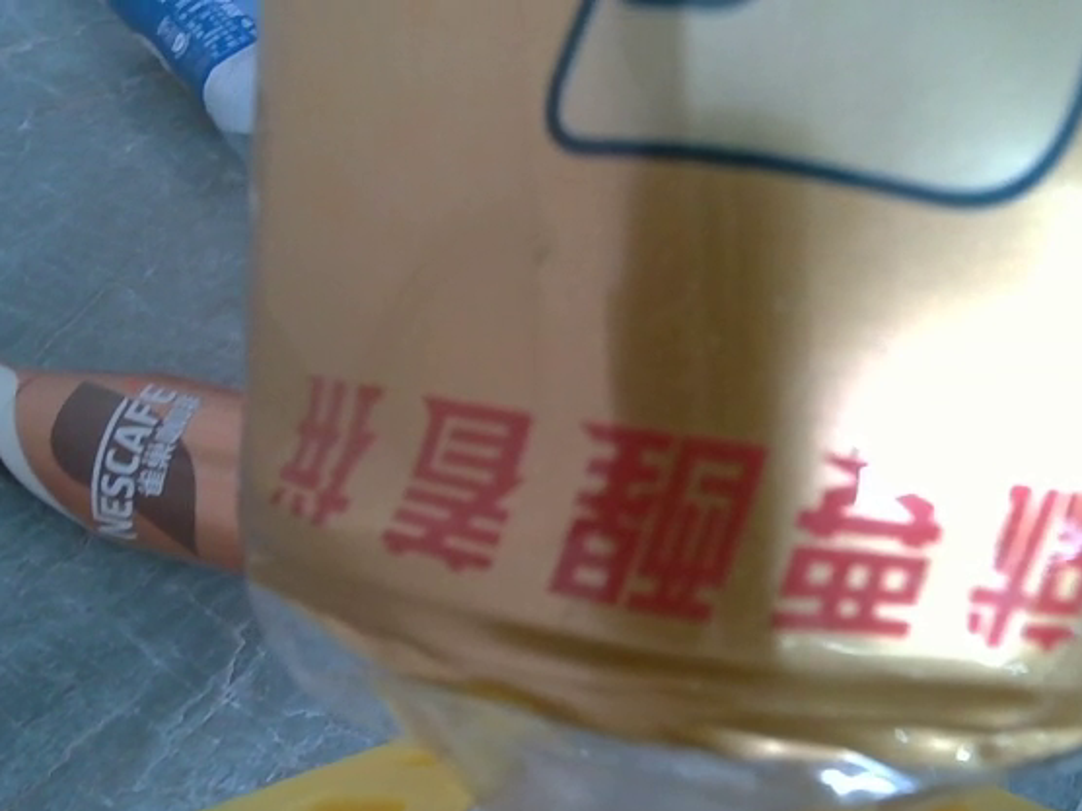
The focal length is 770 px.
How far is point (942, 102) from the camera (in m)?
0.046
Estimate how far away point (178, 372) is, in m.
0.301
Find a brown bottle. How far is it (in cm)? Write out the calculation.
Pixel: (131, 456)
Opposite edges: (116, 538), (126, 375)
Apparent size = √((126 - 116)² + (538 - 375)²) = 163 px
True size ≈ 5.1 cm
Distance from the camera = focal length × true size / apparent size = 770 × 5.1 / 163 = 24.1 cm
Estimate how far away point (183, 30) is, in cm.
32.9
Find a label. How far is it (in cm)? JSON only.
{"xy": [197, 34], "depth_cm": 32.9}
